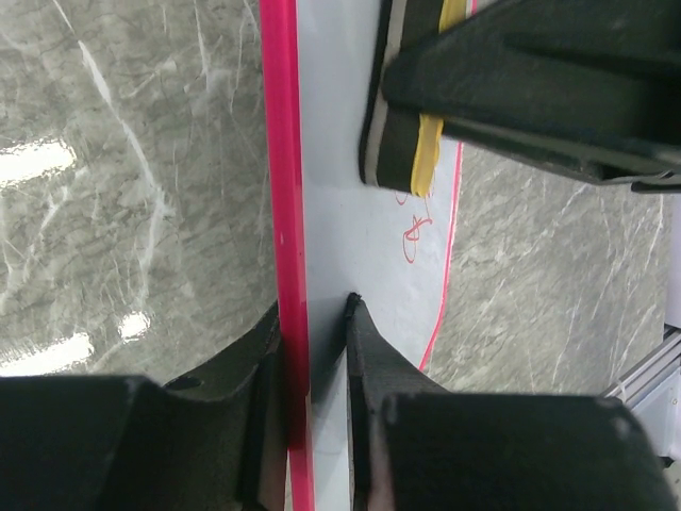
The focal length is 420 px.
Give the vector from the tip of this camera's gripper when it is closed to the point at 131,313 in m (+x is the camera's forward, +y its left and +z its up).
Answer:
(0.114, 0.126, -0.017)

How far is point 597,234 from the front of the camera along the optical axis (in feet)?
1.644

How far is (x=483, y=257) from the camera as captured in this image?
41.1 cm

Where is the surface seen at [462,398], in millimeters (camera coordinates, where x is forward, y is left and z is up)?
(34, -10, -12)

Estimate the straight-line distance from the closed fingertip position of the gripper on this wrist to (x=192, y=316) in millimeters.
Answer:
165

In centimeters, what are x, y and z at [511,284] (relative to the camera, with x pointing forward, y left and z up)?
(44.2, -18.3, -2.8)

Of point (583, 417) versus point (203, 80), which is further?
point (203, 80)

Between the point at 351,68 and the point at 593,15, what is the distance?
0.066 m

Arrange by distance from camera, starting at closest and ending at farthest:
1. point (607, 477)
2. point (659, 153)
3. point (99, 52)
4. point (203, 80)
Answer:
point (607, 477), point (659, 153), point (99, 52), point (203, 80)

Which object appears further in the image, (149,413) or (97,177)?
(97,177)

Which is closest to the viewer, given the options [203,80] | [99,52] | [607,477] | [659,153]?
[607,477]

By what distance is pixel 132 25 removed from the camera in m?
0.229

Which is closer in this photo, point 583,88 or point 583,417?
point 583,417

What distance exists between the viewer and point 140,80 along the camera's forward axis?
0.778ft

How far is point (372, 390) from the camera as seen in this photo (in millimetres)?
72

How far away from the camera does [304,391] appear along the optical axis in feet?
0.393

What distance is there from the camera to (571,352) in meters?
0.534

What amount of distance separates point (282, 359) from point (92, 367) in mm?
226

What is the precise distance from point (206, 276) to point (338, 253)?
0.172m

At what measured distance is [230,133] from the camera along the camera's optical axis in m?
0.268

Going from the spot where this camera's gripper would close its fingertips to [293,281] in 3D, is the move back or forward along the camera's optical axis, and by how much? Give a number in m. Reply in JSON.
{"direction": "back", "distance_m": 0.043}

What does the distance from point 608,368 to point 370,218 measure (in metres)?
0.599

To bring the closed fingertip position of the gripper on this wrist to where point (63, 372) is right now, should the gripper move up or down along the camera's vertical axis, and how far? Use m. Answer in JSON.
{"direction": "down", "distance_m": 0.052}

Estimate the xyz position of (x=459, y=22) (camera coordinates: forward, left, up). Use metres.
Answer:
(0.118, -0.035, 0.068)

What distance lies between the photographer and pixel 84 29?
21.9 centimetres

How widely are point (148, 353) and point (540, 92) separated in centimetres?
26.5

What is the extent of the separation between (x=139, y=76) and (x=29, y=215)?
0.324ft
